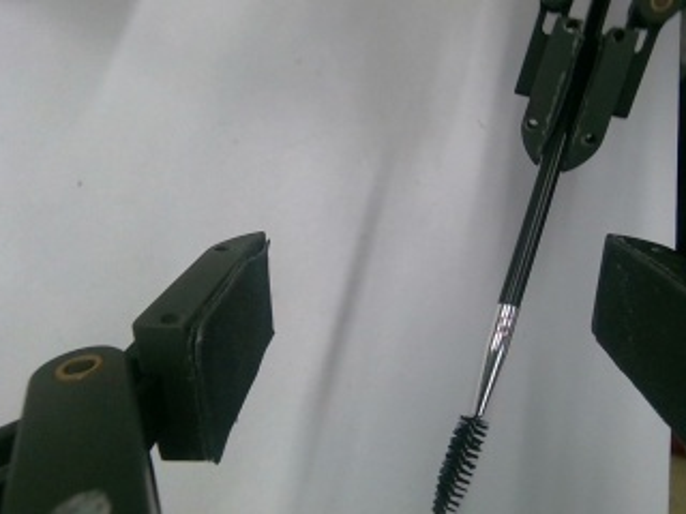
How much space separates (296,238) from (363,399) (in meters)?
0.071

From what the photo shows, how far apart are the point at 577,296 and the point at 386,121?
11.8cm

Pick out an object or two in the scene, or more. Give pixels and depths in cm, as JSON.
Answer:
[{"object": "brush", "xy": [530, 230], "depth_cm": 12.9}]

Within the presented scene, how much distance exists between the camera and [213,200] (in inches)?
7.91

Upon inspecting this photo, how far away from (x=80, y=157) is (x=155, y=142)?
30mm

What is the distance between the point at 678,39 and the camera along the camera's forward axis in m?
0.237

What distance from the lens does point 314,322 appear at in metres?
0.190

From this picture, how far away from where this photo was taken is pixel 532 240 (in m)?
0.129

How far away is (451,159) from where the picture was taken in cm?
21.2

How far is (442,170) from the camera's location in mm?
210

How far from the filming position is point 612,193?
21.2 cm

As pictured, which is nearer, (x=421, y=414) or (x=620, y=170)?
(x=421, y=414)

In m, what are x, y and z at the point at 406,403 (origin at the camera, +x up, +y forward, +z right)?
(-0.058, 0.184, 0.025)

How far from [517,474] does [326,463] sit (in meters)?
0.076

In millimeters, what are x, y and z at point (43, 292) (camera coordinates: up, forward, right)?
(-14, 188, -114)

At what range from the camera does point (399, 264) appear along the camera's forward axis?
0.198 metres

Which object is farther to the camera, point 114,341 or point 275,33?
point 275,33

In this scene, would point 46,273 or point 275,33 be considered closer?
point 46,273
